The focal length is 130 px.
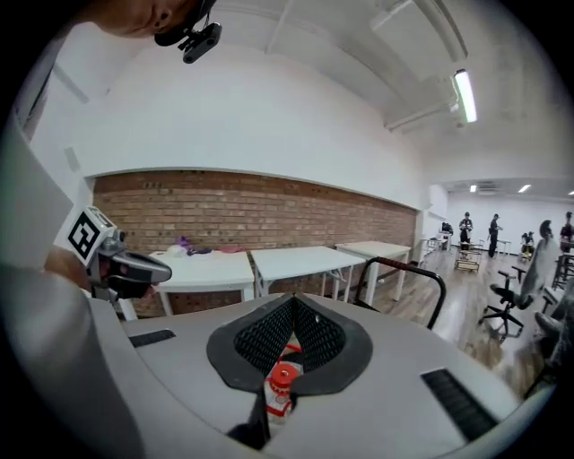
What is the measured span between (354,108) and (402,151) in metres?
1.385

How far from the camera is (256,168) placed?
3.375 feet

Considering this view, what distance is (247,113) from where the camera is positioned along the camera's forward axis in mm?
937

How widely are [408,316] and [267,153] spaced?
2.257m

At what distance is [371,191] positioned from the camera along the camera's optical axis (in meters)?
1.634

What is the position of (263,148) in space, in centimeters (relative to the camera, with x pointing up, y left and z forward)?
(68.9, 27.0, 103.3)

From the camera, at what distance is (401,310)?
125.5 cm

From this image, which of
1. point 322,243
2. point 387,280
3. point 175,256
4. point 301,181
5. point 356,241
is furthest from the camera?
point 387,280

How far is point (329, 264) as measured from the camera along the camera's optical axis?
2.913 feet

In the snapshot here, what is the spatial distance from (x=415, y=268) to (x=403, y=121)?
2543mm

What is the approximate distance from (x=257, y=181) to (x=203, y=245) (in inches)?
28.96

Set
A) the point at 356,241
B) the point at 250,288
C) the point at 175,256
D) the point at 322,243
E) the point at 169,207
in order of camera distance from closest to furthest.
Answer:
the point at 250,288
the point at 175,256
the point at 169,207
the point at 322,243
the point at 356,241

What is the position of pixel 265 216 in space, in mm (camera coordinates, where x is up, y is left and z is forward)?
(121, 277, 1225)

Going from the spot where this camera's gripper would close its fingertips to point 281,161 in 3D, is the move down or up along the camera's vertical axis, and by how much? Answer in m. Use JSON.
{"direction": "up", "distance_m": 0.646}

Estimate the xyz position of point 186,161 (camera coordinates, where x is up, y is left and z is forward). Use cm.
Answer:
(51.3, 81.7, 80.2)

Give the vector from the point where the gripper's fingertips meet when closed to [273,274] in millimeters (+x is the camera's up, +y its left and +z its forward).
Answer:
(-189, 106, 594)

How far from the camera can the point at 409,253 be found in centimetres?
270.9

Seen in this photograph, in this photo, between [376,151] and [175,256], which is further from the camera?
[376,151]

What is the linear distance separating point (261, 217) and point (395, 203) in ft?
7.975

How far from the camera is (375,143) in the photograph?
64.68 inches

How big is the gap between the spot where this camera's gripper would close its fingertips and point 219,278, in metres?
0.629

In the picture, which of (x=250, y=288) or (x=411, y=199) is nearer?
(x=250, y=288)

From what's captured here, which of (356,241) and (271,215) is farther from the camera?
(356,241)

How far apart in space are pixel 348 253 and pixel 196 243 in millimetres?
1478

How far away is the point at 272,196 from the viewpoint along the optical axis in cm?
123.8

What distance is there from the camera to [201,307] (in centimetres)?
102.5

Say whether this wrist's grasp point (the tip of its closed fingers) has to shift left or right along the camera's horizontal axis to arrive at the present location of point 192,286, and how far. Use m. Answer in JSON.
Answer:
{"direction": "left", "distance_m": 0.471}
